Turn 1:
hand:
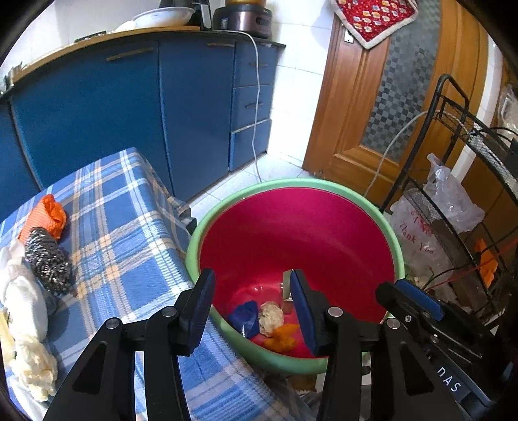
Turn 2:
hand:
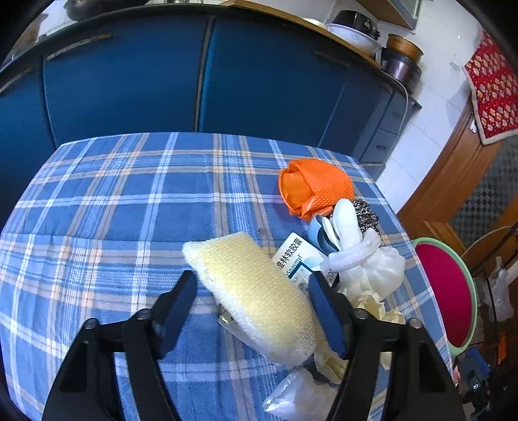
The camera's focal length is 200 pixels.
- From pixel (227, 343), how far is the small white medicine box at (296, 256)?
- 8.0cm
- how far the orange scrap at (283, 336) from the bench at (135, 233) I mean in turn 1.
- 27.4cm
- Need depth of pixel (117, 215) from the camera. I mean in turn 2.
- 15.8cm
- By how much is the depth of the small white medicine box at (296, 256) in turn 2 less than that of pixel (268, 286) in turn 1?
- 25.8cm
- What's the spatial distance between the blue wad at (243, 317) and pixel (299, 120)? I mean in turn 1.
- 114.2cm
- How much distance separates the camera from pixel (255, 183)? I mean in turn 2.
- 22.2cm
